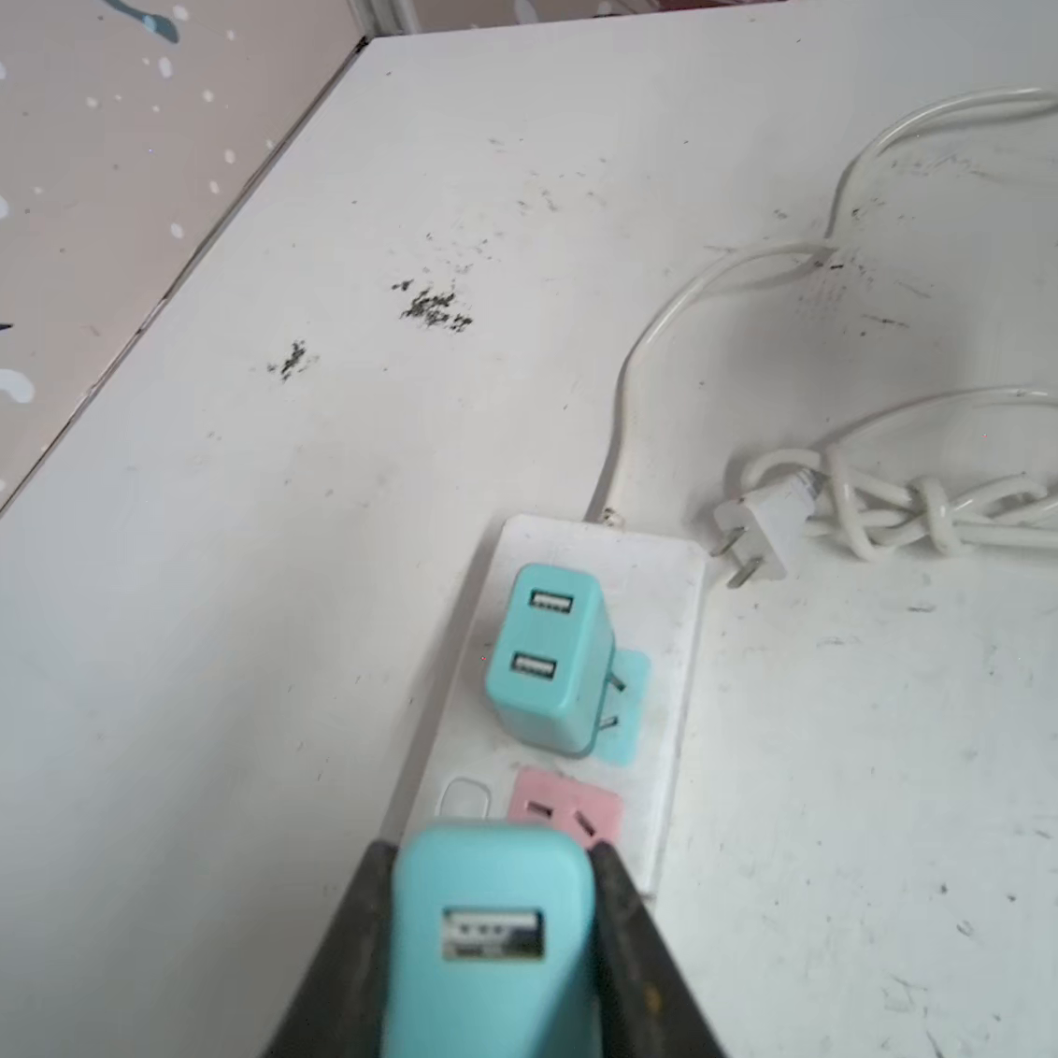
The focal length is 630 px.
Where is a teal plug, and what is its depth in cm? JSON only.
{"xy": [490, 1016], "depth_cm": 7.2}
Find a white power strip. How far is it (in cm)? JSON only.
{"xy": [646, 567], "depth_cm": 22.4}
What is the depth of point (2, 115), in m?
0.389
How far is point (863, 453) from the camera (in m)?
0.253
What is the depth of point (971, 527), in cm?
21.1
